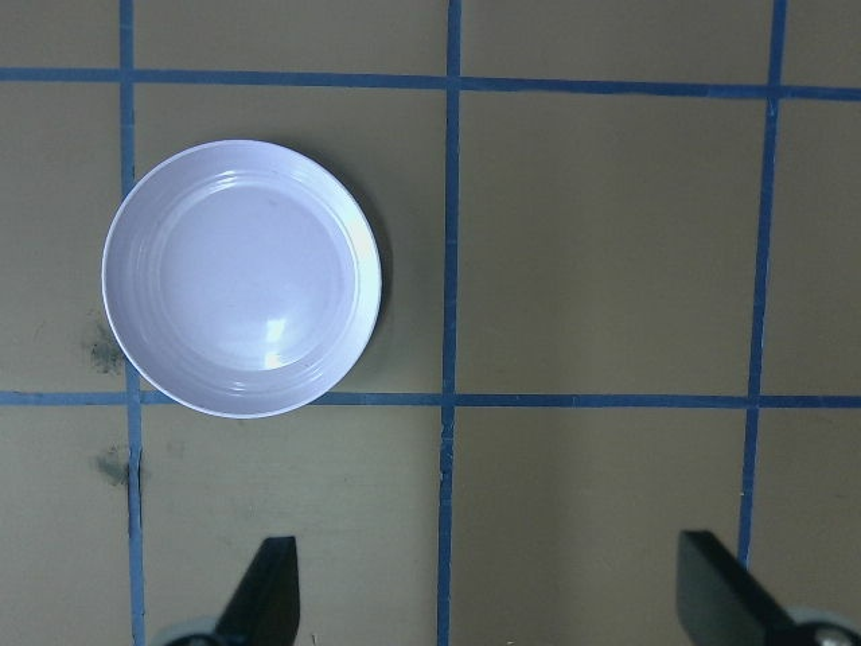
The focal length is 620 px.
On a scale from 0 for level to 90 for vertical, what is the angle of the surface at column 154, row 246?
Approx. 24°.

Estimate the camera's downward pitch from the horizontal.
Approx. 85°.

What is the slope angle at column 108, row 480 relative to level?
Approx. 0°.

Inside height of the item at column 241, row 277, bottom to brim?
Approx. 22mm.

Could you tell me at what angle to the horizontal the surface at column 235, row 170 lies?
Approx. 32°.

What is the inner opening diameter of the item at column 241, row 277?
Approx. 190mm.

